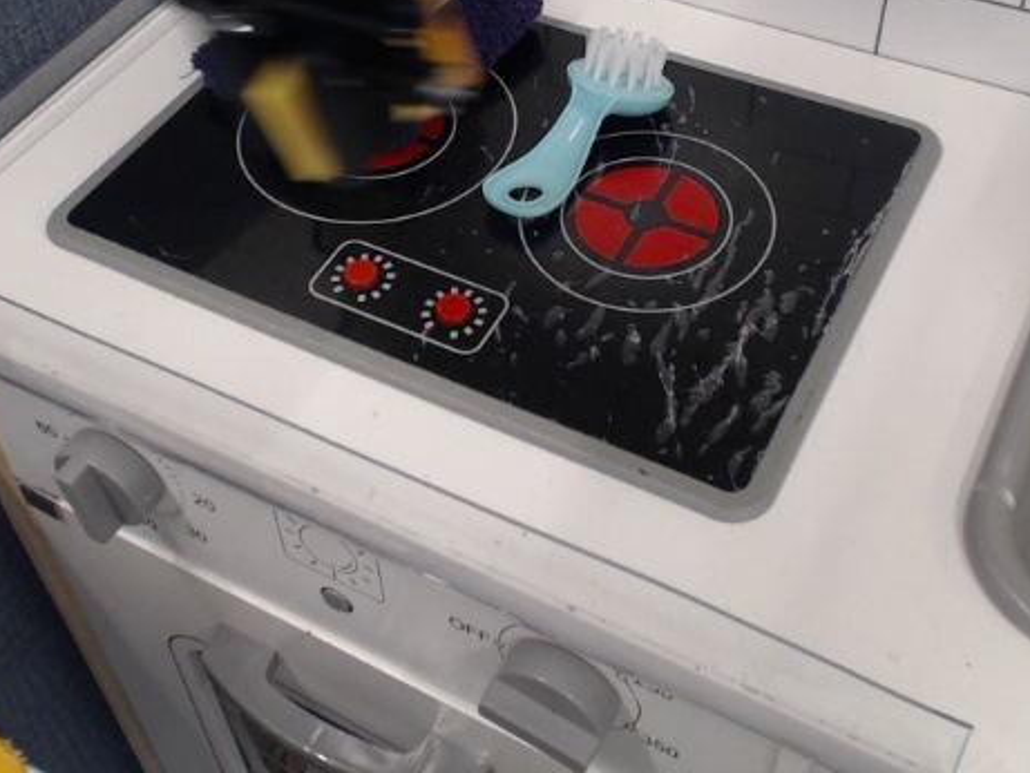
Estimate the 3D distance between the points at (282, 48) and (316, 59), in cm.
4.5
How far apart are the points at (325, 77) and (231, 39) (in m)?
0.035
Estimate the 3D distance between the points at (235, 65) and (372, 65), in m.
0.049
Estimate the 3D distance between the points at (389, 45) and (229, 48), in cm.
5.2
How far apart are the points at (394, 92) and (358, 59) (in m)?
0.033
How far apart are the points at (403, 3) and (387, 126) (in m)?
0.057
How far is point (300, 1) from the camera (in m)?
0.347
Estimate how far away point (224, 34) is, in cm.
37.5
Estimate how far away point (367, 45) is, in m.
0.354
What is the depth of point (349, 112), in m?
0.364
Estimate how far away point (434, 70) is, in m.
0.347
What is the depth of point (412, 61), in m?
0.351
